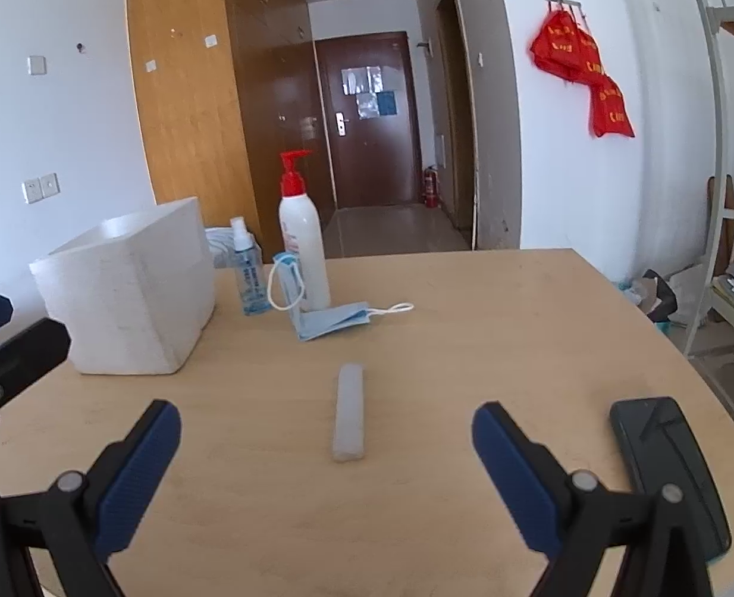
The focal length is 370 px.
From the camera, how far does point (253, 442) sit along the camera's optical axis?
10.59 inches

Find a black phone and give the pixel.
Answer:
(673, 472)

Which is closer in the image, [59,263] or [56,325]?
[56,325]

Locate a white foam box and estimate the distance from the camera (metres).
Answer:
(135, 293), 0.305 metres

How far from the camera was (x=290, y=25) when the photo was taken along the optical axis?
2388 mm

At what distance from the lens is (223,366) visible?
0.365m

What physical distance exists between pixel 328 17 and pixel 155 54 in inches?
107.52

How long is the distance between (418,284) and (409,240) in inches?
99.86

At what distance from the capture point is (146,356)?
339 mm

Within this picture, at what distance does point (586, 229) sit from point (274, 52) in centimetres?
216.1

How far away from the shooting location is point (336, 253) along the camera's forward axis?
2.856m

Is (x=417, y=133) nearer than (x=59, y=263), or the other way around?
(x=59, y=263)

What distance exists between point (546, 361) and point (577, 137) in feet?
5.014

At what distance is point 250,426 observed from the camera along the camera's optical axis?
0.286 metres

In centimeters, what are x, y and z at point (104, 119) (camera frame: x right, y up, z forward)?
(-118.7, 84.6, 120.9)

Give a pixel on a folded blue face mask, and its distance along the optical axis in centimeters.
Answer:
(327, 316), 41.6 centimeters

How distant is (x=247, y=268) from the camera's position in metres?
0.443

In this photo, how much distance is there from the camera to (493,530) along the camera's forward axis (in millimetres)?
185

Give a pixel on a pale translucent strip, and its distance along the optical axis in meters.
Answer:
(350,412), 0.286 meters

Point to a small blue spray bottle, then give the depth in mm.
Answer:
(251, 270), 445 mm

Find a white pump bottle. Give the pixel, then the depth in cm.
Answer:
(304, 247), 40.9 cm

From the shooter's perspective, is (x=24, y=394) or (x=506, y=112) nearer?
(x=24, y=394)

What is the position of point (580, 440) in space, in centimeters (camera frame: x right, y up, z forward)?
(17.2, -11.0, 23.7)
